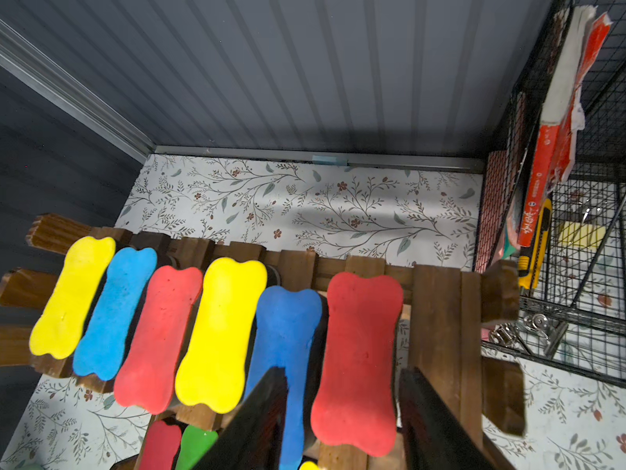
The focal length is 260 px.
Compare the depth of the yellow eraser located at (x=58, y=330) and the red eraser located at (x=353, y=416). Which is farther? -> The yellow eraser.
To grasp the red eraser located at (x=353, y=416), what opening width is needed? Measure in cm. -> 3.2cm.
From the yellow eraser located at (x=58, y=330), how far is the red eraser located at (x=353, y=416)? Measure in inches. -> 7.4in.
